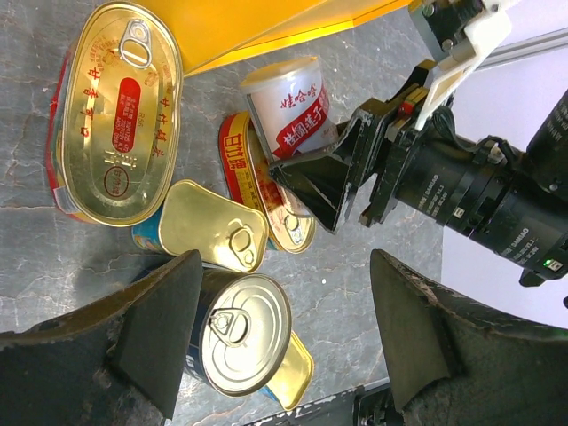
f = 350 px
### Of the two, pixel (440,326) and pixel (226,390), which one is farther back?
pixel (226,390)

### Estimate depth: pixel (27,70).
21.8 centimetres

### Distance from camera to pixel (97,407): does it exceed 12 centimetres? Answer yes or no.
no

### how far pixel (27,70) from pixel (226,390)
23.5 centimetres

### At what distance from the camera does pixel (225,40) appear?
22.2 centimetres

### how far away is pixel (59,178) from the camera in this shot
20.8 centimetres

